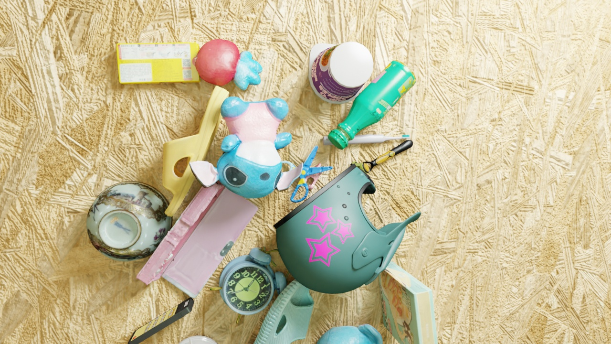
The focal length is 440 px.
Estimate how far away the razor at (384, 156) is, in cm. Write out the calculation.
Edges: (356, 166), (412, 141)
Actual size parallel to the image plane ≈ 13.0 cm
Size in the image = √((412 − 356)² + (166 − 141)²) = 61 px
Distance from the camera = focal length × actual size ÷ size in the image = 440 × 13.0 ÷ 61 = 93.8 cm
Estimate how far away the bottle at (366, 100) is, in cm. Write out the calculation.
Edges: (407, 68), (333, 144)
Actual size parallel to the image plane ≈ 21.6 cm
Size in the image = √((407 − 333)² + (144 − 68)²) = 106 px
Distance from the camera = focal length × actual size ÷ size in the image = 440 × 21.6 ÷ 106 = 89.7 cm
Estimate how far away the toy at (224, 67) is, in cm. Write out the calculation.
Edges: (195, 65), (261, 65)
Actual size parallel to the image plane ≈ 12.9 cm
Size in the image = 261 − 195 = 66 px
Distance from the camera = focal length × actual size ÷ size in the image = 440 × 12.9 ÷ 66 = 86.0 cm
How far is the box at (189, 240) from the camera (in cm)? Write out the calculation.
Edges: (219, 184), (146, 284)
Actual size parallel to the image plane ≈ 24.1 cm
Size in the image = √((219 − 146)² + (284 − 184)²) = 124 px
Distance from the camera = focal length × actual size ÷ size in the image = 440 × 24.1 ÷ 124 = 85.5 cm
